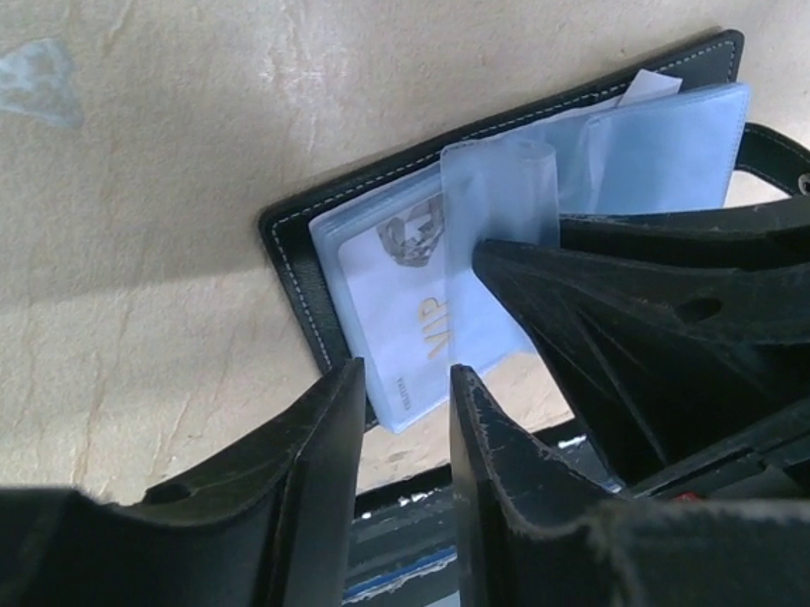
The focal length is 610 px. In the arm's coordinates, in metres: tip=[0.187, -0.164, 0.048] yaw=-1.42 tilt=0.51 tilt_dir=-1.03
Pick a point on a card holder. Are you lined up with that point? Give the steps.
Card holder: pixel (704, 62)
Spot straight below the gripper: (356, 296)
Offset right in the picture ≈ 0.122 m
Offset up in the picture ≈ 0.048 m
Picture right, in the arm's axes = (cos(yaw), sin(yaw)) = (cos(-1.42), sin(-1.42)) = (0.150, -0.989)
Picture up, in the arm's axes = (-sin(yaw), cos(yaw)) = (0.989, 0.150)
Move = offset right × picture right + offset up × picture up = 0.122 × (0.150, -0.989) + 0.048 × (0.989, 0.150) = (0.066, -0.113) m
Goal = tip + move = (0.187, -0.164) + (0.066, -0.113) = (0.253, -0.277) m
Distance to move = √(0.066² + (-0.113)²) = 0.131 m
Lined up (within 0.02 m)? 0.131 ≥ 0.02, so no
